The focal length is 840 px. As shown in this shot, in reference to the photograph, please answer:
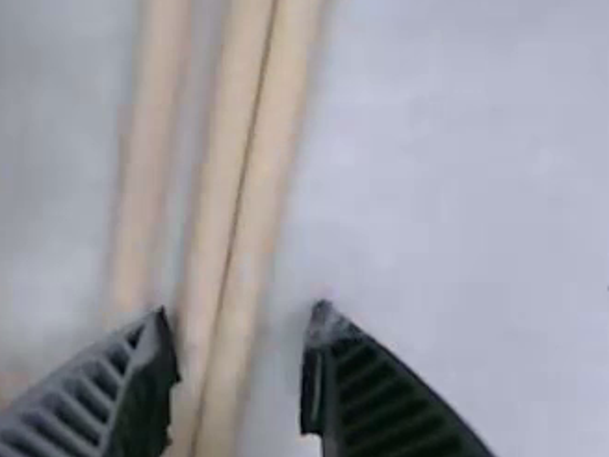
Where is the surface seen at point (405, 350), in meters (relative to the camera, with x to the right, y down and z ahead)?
(0.016, 0.019, 0.133)

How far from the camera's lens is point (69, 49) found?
10.4cm

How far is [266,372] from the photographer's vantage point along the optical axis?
13.2 cm

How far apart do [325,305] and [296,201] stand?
1.7 centimetres

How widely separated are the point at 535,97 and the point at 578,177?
1.4 centimetres

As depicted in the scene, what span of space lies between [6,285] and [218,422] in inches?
1.58

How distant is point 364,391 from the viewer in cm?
11.0

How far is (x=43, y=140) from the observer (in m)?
0.110

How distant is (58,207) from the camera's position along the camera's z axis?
115 mm

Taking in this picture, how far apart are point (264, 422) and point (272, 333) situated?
0.017 m

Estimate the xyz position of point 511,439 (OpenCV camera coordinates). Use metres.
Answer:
(0.034, 0.034, 0.144)

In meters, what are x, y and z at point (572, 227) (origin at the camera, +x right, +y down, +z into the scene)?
(0.039, 0.000, 0.126)

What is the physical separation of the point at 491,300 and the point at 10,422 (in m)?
0.072

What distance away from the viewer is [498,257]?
127 mm

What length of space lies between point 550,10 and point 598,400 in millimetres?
66

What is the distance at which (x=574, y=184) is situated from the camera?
12.3 centimetres

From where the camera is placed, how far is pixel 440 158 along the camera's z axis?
0.388ft

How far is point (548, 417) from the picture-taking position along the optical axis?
0.467 feet
